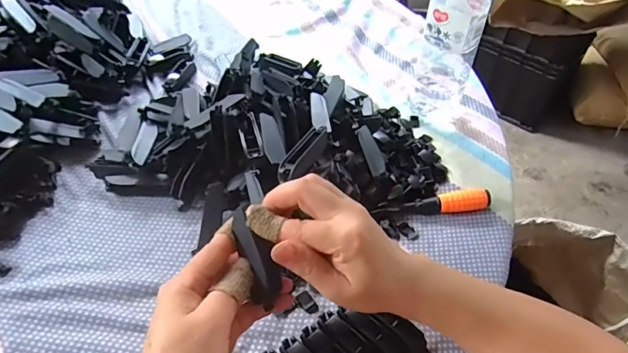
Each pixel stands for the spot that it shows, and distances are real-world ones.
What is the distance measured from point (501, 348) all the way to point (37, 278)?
392 mm

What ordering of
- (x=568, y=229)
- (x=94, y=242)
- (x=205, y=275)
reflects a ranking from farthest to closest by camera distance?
(x=568, y=229)
(x=94, y=242)
(x=205, y=275)

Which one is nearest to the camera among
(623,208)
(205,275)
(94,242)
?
(205,275)

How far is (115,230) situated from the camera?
44.3 cm

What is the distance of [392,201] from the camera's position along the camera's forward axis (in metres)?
0.450

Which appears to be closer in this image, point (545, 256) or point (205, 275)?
point (205, 275)

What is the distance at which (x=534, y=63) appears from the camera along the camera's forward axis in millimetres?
1668

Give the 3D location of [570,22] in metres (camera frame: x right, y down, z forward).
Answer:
(0.874, -0.522, 1.406)

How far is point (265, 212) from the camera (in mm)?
301

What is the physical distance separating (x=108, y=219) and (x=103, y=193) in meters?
0.038

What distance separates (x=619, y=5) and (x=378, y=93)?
46.06 inches

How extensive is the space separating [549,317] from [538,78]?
1.624m

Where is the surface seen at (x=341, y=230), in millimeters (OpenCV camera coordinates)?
(19, 35, 283)

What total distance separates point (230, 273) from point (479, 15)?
37.8cm

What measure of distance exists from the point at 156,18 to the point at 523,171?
1476mm

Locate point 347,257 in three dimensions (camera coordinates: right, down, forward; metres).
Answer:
(0.023, 0.053, 0.283)

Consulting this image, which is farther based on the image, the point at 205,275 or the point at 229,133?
the point at 229,133

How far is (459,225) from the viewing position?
1.447 ft

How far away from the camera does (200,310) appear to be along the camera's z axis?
26.8cm

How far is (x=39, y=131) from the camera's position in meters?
0.505

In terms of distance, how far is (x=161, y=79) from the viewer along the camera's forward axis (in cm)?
60.6

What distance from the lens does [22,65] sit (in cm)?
55.3

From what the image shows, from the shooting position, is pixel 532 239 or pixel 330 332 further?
pixel 532 239
